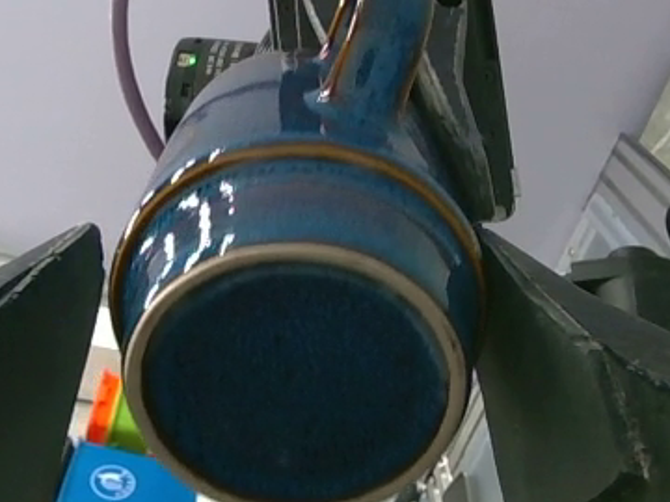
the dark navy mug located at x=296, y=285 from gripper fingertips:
51 millimeters
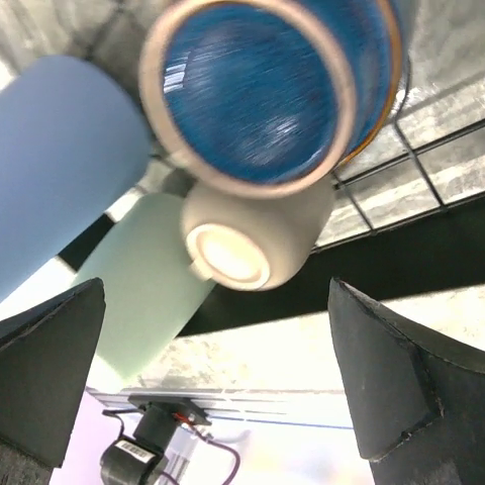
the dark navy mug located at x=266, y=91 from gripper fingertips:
82 millimeters
